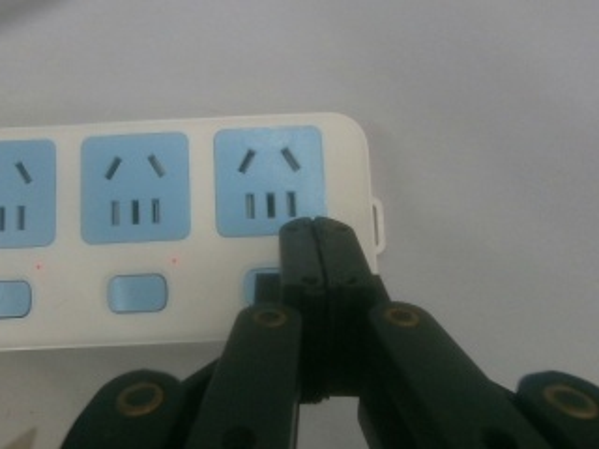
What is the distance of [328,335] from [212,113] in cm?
11.1

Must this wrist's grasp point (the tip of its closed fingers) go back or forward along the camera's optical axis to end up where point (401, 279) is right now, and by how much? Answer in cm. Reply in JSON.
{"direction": "forward", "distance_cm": 4.5}

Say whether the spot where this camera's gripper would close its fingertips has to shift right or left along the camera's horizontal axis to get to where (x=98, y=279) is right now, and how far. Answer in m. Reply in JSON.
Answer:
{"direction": "left", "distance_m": 0.064}

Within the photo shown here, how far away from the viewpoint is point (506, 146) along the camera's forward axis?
0.17 m

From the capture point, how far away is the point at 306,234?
3.68 inches

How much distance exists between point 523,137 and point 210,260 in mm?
132

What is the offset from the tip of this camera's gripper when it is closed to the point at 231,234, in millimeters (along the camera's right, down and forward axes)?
(-24, -3, 12)

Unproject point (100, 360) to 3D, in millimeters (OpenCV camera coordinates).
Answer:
(-74, 50, 146)

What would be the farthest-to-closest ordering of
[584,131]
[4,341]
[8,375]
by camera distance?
[584,131]
[8,375]
[4,341]

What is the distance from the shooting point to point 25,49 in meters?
0.16

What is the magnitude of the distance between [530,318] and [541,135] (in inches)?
2.85

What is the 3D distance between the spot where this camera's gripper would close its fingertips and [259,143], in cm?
3.9

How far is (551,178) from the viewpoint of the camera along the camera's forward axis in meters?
0.17

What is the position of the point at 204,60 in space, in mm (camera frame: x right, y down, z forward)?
(-38, -66, 161)

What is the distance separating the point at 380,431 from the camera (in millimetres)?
69

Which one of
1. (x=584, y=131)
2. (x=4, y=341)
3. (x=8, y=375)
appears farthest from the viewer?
(x=584, y=131)

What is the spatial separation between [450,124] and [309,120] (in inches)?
2.60

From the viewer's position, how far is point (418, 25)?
16.8 cm

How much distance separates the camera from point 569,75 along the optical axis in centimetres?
17.0

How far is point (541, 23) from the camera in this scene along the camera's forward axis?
17.1cm

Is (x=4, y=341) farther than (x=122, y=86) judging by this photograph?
No

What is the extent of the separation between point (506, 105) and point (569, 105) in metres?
0.03

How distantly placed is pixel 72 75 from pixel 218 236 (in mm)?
97

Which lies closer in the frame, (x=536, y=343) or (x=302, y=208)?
(x=302, y=208)

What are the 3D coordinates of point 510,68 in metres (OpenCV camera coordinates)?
(0.085, -0.063, 0.169)

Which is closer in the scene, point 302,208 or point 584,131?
point 302,208

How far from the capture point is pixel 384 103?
164 mm
